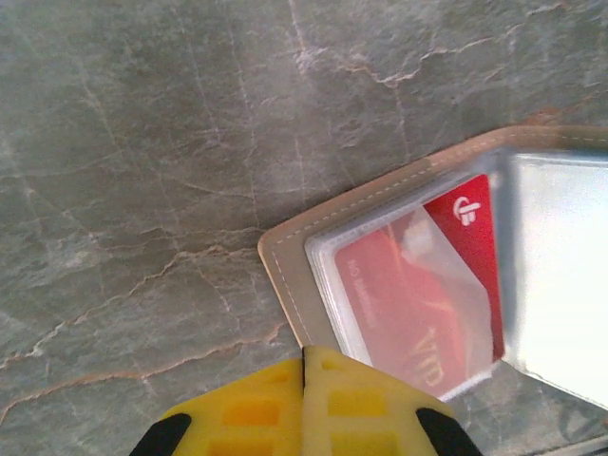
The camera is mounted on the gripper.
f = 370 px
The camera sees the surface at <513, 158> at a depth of 4.7 inches.
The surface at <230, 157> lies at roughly 3.9 inches from the camera.
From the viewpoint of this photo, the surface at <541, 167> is 4.4 inches away.
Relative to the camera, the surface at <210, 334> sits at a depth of 4.7 inches.
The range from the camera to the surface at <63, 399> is 4.4 inches.
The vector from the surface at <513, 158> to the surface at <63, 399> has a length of 6.3 inches.
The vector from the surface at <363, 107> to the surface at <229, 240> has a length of 2.1 inches.
